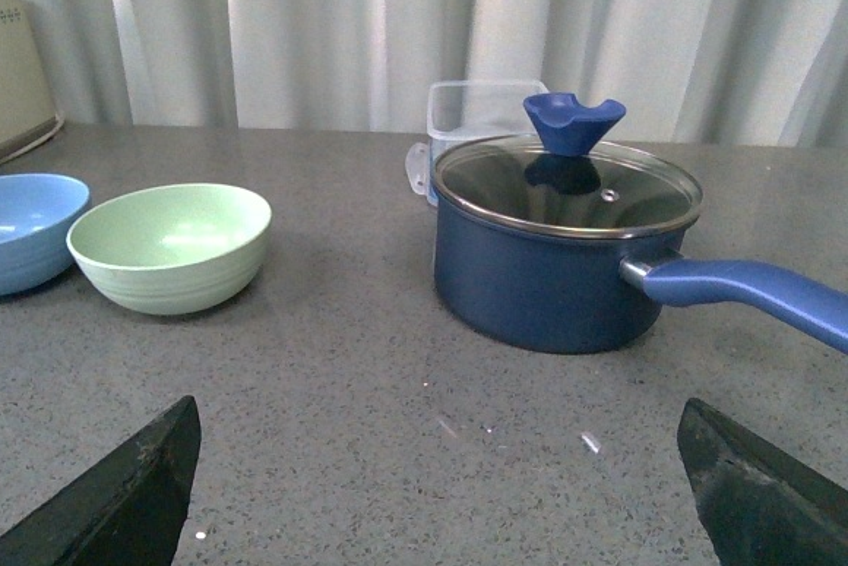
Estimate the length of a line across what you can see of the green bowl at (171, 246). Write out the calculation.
Actual span ~ 12.3 cm
Opposite edges: (67, 249), (265, 249)
Span in the image = 265 - 67 = 198 px
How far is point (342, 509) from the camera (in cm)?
26.5
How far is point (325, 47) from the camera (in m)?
0.73
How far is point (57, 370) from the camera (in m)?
0.35
